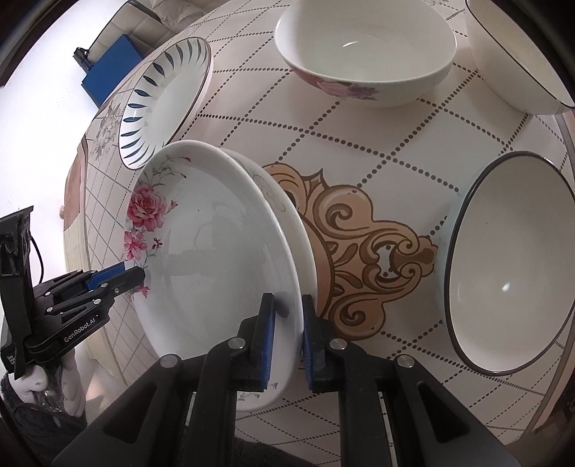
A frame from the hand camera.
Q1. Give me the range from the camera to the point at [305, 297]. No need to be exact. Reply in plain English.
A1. The point at [305, 297] sits about 11 cm away.

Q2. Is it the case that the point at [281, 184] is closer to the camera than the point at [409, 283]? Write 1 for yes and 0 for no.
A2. 0

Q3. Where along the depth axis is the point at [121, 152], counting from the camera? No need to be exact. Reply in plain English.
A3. Roughly 23 cm.

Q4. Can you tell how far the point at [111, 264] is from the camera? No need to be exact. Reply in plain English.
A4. Roughly 27 cm from the viewpoint.

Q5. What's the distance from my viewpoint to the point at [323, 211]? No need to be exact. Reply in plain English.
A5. The camera is 13 cm from the point at [323, 211].

